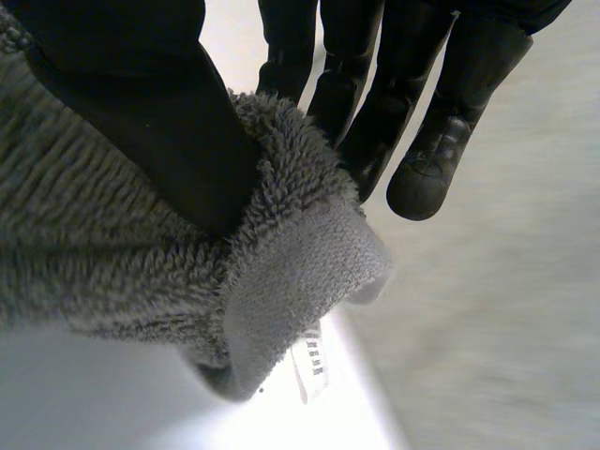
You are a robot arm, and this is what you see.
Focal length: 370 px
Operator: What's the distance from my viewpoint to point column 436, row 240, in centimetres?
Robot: Roughly 54.0cm
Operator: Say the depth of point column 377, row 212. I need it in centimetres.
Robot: Roughly 60.0cm
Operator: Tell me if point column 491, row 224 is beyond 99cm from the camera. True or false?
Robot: False
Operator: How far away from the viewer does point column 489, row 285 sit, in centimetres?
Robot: Roughly 48.7cm
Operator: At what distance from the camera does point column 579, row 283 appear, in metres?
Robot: Roughly 0.440m
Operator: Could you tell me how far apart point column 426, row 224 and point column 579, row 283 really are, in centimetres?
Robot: Roughly 19.9cm
